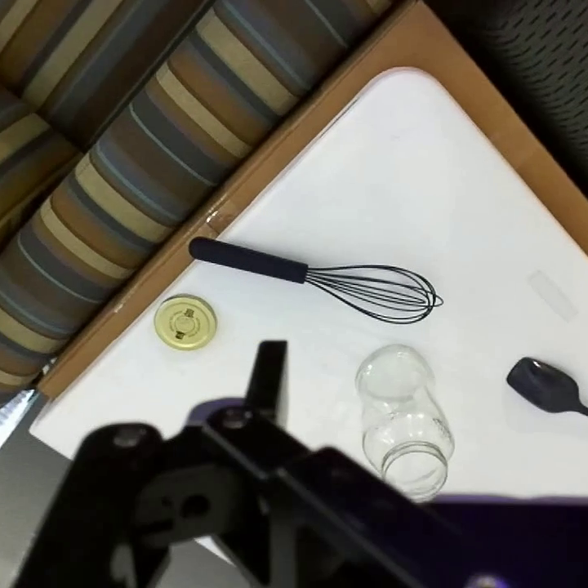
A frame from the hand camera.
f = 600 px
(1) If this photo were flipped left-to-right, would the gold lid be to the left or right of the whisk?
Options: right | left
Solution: right
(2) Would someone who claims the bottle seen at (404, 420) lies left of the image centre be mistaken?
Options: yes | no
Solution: yes
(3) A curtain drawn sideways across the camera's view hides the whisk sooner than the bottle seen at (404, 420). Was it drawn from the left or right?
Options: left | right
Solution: left
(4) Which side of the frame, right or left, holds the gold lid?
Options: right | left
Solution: left
